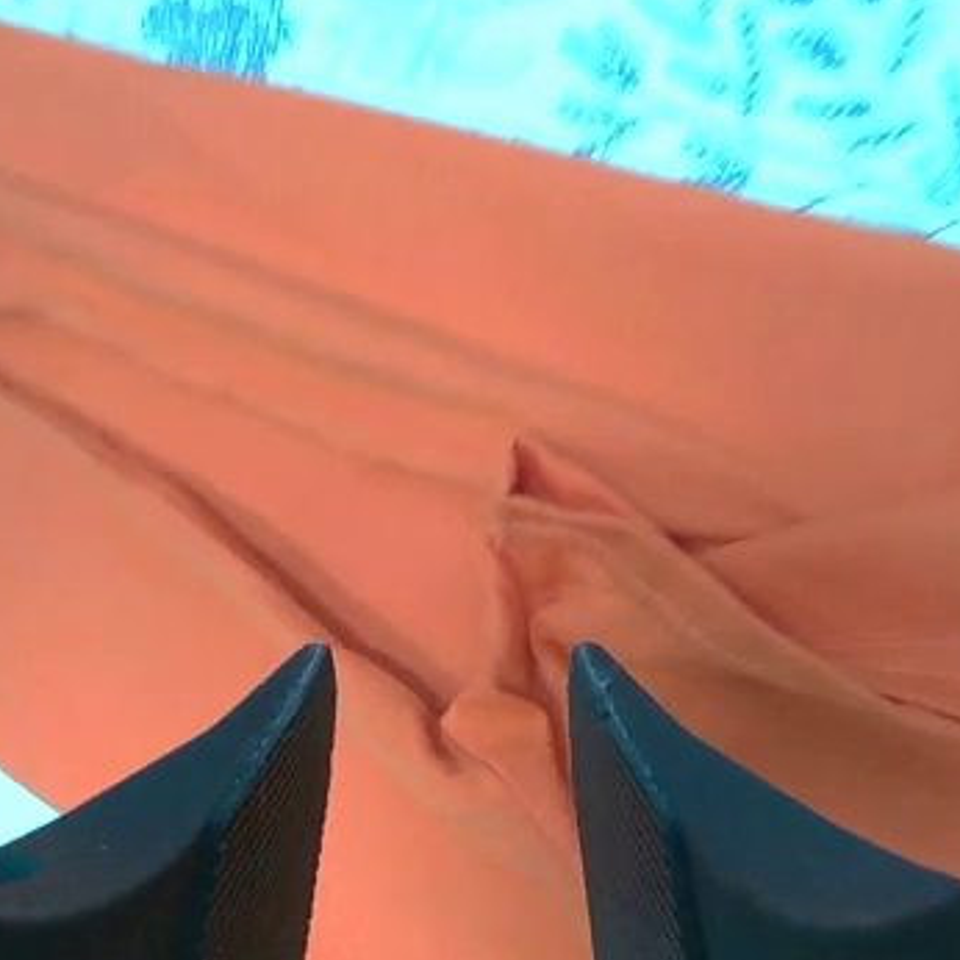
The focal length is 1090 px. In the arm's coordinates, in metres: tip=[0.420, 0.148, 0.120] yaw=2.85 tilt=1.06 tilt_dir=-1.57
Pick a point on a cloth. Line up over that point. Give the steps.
Cloth: at (98, 378)
Where the gripper would land: (663, 664)
Error right in the picture ≈ -0.166 m
Error up in the picture ≈ 0.082 m
Picture right, in the arm's axes = (cos(yaw), sin(yaw)) = (cos(2.85), sin(2.85)) = (-0.958, 0.287)
Picture up, in the arm's axes = (-sin(yaw), cos(yaw)) = (-0.287, -0.958)
Move = error right · picture right + error up · picture up = -0.166 · (-0.958, 0.287) + 0.082 · (-0.287, -0.958) = (0.135, -0.126) m
Goal = tip + move = (0.420, 0.148) + (0.135, -0.126) = (0.555, 0.022) m
Distance to move = √(0.135² + (-0.126)²) = 0.185 m
Lined up to begin with (within 0.02 m)? 0.185 ≥ 0.02, so no
